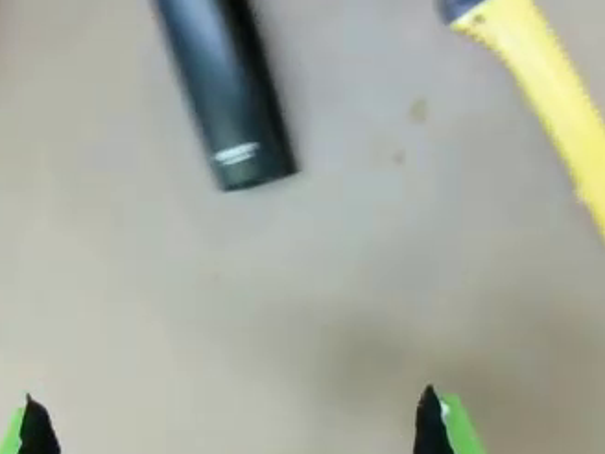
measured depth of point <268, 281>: 32 centimeters
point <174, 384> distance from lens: 34 centimeters
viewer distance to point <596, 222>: 28 centimeters
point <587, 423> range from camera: 30 centimeters
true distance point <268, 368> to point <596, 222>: 17 centimeters
